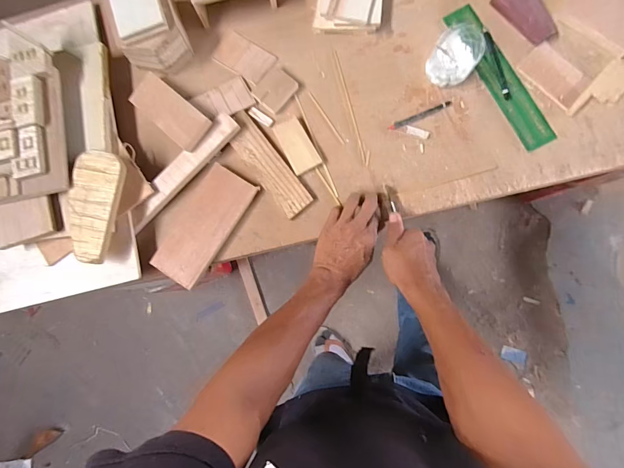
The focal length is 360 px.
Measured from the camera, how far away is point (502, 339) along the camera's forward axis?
132.2cm

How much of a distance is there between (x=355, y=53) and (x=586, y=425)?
137.5 cm

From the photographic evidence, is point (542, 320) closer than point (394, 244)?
No

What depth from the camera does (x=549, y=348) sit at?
1.29 meters

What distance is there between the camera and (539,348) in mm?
1302

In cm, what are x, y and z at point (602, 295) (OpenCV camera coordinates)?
(96.5, 20.5, 129.5)

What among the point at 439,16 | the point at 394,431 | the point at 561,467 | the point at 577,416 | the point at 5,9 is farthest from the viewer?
the point at 577,416

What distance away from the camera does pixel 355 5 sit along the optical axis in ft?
1.86

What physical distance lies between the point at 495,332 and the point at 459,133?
99.0 centimetres

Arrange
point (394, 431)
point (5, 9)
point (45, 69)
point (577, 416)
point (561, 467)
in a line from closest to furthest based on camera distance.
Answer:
1. point (561, 467)
2. point (394, 431)
3. point (45, 69)
4. point (5, 9)
5. point (577, 416)

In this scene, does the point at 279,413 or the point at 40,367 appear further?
the point at 40,367

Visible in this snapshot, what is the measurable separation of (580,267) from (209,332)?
4.341 ft

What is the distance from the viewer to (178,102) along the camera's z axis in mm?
559

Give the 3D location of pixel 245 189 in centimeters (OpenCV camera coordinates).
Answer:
(-10.7, -7.1, 56.1)

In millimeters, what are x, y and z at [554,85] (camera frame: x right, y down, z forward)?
(360, -223, 574)

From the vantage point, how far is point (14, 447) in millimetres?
1288

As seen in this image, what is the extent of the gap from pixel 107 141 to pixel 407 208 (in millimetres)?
492

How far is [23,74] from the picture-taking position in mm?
509

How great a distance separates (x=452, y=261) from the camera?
1353 mm

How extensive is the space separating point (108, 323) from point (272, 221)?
3.651 ft

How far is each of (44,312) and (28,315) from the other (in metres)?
0.06

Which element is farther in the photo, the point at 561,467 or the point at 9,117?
the point at 9,117

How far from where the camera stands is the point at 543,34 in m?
0.57
